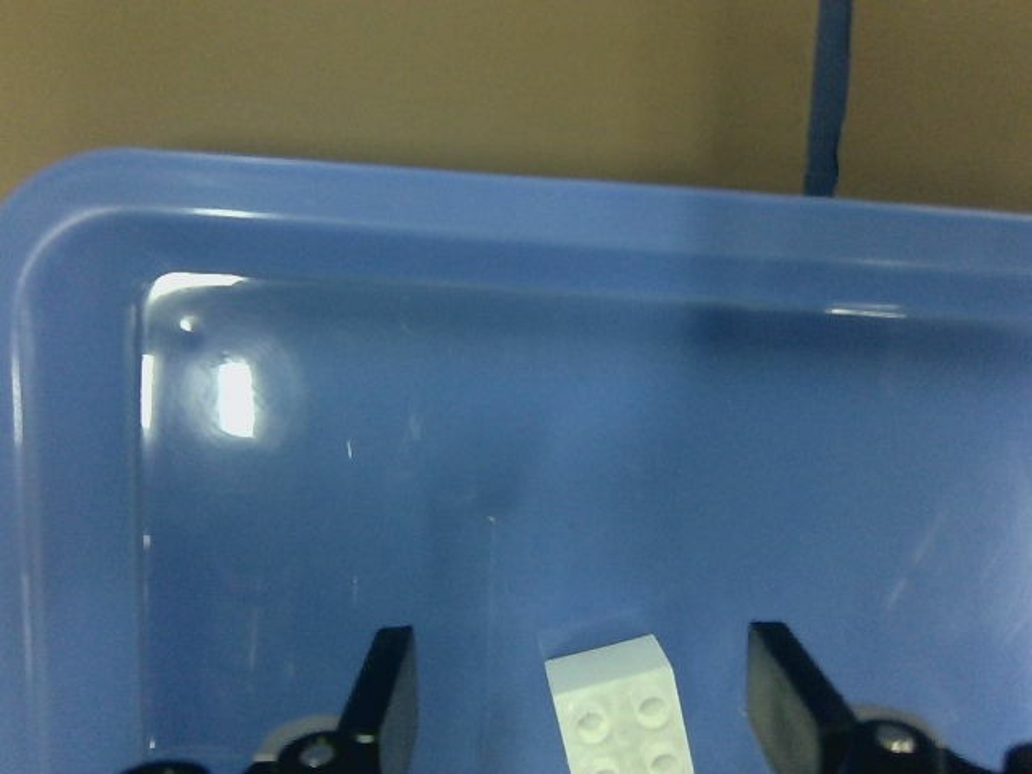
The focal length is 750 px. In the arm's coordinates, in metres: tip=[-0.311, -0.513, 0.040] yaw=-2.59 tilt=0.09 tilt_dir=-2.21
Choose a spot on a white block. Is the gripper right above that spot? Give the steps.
White block: at (615, 694)
Spot straight below the gripper: (552, 586)
Error right in the picture ≈ 0.013 m
Error up in the picture ≈ -0.022 m
Picture right, in the arm's axes = (cos(yaw), sin(yaw)) = (cos(-2.59), sin(-2.59)) = (-0.852, -0.524)
Picture up, in the arm's axes = (-sin(yaw), cos(yaw)) = (0.524, -0.852)
Move = error right × picture right + error up × picture up = 0.013 × (-0.852, -0.524) + (-0.022) × (0.524, -0.852) = (-0.023, 0.012) m
Goal = tip + move = (-0.311, -0.513) + (-0.023, 0.012) = (-0.334, -0.501) m
Distance to move = √((-0.023)² + 0.012²) = 0.026 m
Lined up (within 0.02 m)? 0.026 ≥ 0.02, so no
